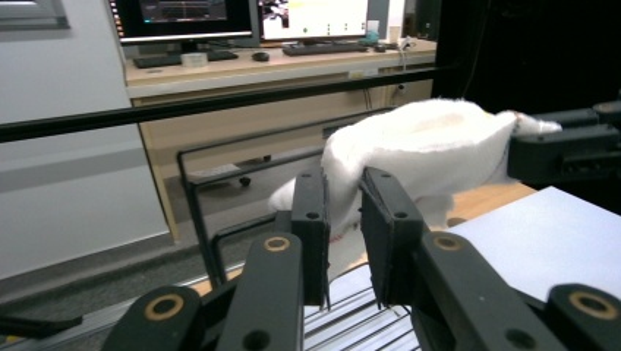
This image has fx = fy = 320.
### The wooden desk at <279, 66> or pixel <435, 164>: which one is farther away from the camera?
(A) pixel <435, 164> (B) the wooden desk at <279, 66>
(B)

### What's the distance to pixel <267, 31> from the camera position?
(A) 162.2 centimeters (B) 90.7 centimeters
(A)

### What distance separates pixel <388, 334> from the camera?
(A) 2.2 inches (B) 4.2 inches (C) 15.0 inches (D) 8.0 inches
(C)

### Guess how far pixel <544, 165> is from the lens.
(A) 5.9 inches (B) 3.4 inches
(A)

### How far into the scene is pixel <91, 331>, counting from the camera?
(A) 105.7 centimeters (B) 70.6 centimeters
(A)

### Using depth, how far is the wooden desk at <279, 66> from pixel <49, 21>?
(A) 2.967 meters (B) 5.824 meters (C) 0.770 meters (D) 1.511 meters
(C)

